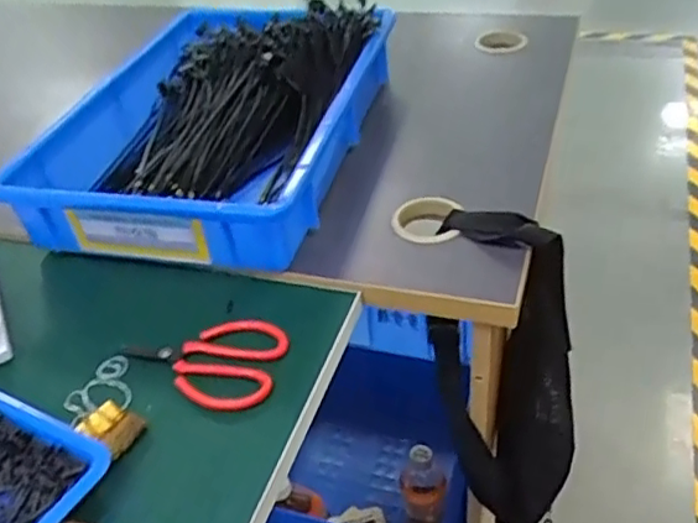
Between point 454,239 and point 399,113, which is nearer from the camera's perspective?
point 454,239

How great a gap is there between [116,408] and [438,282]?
0.314m

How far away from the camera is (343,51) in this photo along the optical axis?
75.6 centimetres

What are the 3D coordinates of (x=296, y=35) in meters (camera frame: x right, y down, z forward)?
(-0.060, -0.259, 0.807)

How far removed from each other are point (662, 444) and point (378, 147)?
0.850 meters

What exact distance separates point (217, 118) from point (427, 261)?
0.270 metres

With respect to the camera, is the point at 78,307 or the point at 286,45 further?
the point at 286,45

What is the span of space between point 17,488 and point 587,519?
1.208 meters

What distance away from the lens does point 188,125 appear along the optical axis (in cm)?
74.3

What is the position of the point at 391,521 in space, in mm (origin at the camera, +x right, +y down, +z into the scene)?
(71, 430, 1154)

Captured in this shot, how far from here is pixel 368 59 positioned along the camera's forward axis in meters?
0.679

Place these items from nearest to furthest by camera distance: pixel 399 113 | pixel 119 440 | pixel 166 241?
1. pixel 119 440
2. pixel 166 241
3. pixel 399 113

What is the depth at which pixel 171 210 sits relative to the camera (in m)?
0.589

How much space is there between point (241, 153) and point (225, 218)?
0.186m

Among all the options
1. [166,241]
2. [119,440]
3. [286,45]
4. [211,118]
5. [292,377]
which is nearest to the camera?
[119,440]

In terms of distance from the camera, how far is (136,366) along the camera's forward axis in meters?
0.542

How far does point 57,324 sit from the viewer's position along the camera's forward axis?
594 millimetres

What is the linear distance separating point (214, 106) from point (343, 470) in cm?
71.7

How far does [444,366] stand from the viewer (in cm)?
67.9

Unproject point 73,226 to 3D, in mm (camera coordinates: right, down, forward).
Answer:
(-249, -31, 635)

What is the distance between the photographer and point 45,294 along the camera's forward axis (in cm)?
62.4

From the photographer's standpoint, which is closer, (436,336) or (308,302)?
(308,302)

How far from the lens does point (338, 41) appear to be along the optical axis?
757 mm
